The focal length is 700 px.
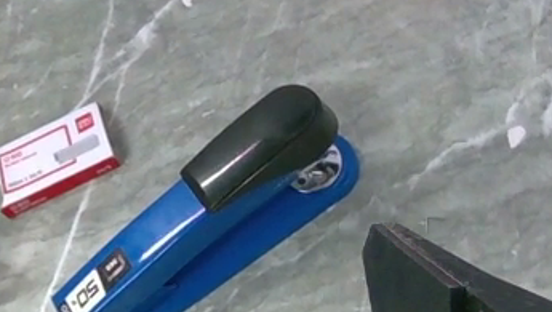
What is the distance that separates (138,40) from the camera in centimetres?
39.6

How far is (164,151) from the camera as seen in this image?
0.358m

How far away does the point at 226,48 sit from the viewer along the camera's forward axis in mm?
380

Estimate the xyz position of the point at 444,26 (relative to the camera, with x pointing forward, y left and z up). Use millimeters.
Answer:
(357, -82, 64)

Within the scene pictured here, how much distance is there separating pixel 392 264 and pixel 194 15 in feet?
0.962

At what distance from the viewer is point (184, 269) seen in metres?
0.312

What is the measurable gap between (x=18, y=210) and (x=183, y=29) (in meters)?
0.136

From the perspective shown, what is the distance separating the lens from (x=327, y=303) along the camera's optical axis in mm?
304

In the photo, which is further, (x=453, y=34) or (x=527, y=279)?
(x=453, y=34)

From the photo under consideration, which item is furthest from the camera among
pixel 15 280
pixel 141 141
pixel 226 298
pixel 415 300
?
pixel 141 141

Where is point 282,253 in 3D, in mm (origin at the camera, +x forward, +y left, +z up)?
(319, -2, -44)

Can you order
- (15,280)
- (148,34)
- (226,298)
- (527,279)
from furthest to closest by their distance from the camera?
(148,34), (15,280), (226,298), (527,279)

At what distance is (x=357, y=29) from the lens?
14.48 inches

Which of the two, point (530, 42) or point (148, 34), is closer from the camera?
point (530, 42)

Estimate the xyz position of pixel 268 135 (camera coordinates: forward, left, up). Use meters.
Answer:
(0.280, 0.004, 0.008)

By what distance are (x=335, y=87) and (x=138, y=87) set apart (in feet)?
0.358

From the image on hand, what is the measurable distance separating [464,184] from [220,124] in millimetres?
122

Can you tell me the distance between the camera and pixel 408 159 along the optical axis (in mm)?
328

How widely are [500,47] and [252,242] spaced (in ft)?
0.497

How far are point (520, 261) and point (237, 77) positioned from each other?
164 millimetres

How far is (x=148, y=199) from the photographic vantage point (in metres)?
0.346

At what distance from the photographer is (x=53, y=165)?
1.163ft

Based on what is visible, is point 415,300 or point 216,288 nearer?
point 415,300
